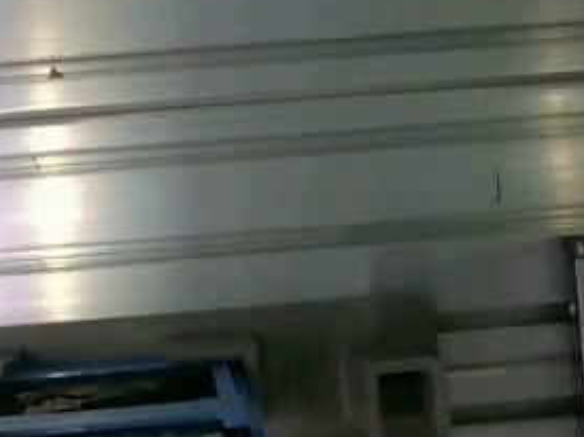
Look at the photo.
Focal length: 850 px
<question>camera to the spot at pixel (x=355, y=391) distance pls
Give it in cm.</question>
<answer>33.8 cm</answer>
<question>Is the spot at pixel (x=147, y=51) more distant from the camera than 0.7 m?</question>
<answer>No</answer>
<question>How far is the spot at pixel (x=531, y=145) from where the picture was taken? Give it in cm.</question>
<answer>37.3 cm</answer>
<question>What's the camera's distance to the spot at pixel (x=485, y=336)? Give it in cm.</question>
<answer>37.0 cm</answer>
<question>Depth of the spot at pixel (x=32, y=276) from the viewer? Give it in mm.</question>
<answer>346 mm</answer>
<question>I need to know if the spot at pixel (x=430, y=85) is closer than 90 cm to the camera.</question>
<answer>Yes</answer>
